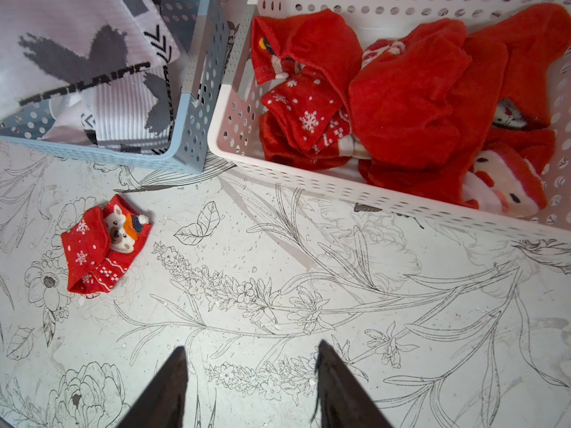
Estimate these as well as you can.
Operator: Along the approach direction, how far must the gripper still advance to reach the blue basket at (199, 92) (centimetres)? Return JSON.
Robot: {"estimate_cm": 23.1}
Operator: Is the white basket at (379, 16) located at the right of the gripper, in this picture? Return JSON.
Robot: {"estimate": true}
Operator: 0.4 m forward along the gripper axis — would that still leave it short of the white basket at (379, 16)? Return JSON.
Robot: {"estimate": false}
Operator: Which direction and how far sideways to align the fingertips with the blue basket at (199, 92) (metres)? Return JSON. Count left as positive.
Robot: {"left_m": 0.057}
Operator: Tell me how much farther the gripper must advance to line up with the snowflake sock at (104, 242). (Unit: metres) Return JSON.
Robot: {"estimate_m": 0.208}
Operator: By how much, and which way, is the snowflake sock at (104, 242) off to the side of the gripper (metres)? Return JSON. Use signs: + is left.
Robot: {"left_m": 0.188}
